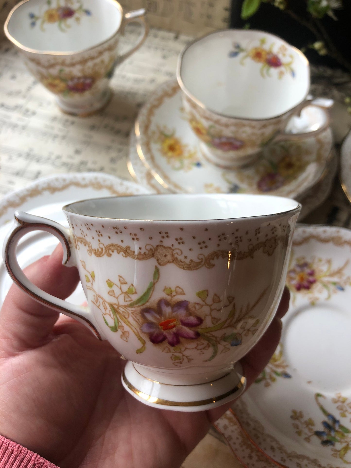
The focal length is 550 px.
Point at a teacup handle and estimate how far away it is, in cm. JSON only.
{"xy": [68, 260], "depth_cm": 20.3}
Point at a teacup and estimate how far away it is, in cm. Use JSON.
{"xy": [172, 285], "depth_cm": 17.4}
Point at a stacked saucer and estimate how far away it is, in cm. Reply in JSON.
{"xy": [192, 169], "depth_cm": 31.8}
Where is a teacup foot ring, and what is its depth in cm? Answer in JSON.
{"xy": [183, 391], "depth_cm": 20.5}
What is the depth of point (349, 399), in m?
0.24
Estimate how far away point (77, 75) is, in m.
0.31
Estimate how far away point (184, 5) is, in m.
0.40
